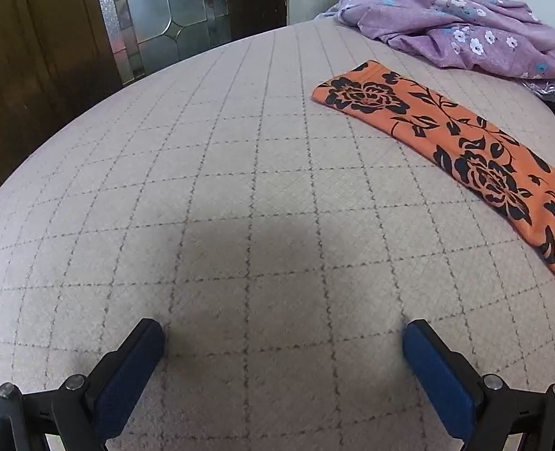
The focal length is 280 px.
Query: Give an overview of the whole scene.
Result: The view looks across a wide beige quilted surface, with the two fingers of a gripper at the bottom edge. An orange fabric strip with black flowers lies at the right, and a bunched-up purple flowered fabric sits at the top right. Dark brown wood and a patterned glass-like panel are visible at the top left.
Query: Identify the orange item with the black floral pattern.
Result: It is a piece of fabric, laid out in a flat strip.
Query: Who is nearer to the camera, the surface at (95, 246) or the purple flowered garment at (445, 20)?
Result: the surface at (95, 246)
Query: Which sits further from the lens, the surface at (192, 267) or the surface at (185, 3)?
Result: the surface at (185, 3)
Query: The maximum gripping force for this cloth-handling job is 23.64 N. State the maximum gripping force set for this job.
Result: The maximum gripping force is 23.64 N.
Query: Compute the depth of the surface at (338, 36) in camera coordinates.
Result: about 0.372 m
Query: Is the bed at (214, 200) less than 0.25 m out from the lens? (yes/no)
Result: yes
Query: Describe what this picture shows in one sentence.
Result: A gripper's two dark blue fingertips reach over a beige, grid-stitched padded surface with an orange and black floral cloth and a crumpled purple flowered fabric on it.
